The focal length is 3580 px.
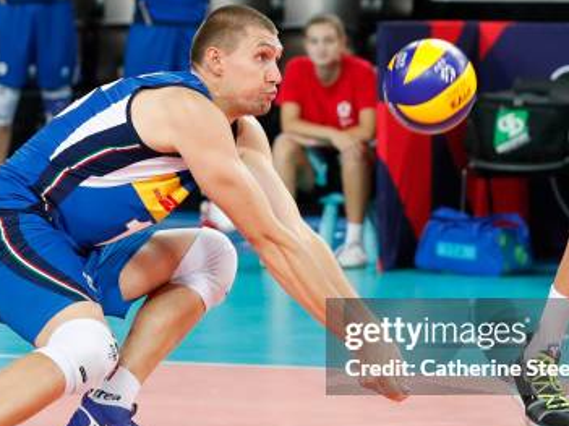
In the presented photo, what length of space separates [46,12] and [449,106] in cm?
1197

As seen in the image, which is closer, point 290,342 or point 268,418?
point 268,418

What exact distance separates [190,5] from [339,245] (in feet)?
7.50

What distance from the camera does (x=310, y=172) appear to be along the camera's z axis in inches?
849

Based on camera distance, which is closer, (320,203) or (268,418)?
(268,418)

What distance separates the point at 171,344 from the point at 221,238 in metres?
0.42

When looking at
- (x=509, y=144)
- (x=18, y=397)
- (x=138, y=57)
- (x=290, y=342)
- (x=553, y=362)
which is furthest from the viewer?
(x=138, y=57)

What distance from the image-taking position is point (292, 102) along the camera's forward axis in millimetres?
21226

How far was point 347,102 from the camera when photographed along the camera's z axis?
21.2 meters

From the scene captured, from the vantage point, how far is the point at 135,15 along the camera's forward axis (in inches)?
947

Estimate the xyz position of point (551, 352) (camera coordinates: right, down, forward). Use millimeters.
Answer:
(842, 439, 11299)

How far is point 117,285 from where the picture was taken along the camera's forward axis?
982cm

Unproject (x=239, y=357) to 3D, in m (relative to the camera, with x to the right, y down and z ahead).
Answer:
(-0.18, 0.56, 14.00)

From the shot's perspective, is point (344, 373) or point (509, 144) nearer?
point (344, 373)

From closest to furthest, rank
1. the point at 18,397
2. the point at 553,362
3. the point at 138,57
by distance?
the point at 18,397
the point at 553,362
the point at 138,57

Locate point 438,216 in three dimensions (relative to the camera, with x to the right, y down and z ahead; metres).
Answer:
(0.88, 0.02, 20.45)

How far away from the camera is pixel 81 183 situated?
934 centimetres

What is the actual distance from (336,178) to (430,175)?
2.36 meters

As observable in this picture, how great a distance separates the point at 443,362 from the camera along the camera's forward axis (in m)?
13.8

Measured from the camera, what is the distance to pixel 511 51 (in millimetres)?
20823

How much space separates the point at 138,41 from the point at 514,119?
4.57 meters

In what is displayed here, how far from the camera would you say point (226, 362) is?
1372cm

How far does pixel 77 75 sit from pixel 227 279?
14.7m
